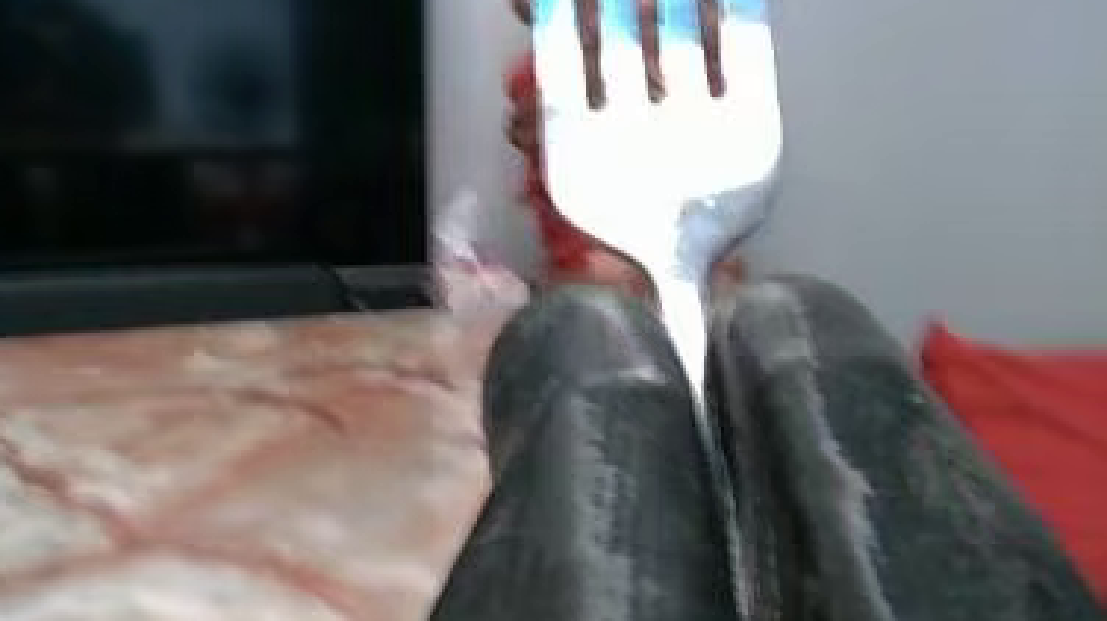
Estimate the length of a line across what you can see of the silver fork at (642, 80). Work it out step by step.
True span ≈ 2.3 cm
Edge pixels: (540, 90), (772, 69)
Span in the image = √((772 − 540)² + (90 − 69)²) = 233 px
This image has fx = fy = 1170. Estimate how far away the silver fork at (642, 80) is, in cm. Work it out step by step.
Distance = focal length × true span / span in the image = 1170 × 2.3 / 233 = 11.5 cm
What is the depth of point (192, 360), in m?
0.723
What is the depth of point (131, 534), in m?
0.487
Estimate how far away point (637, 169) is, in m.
0.109
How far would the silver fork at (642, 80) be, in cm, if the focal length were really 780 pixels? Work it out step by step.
Distance = focal length × true span / span in the image = 780 × 2.3 / 233 = 7.7 cm
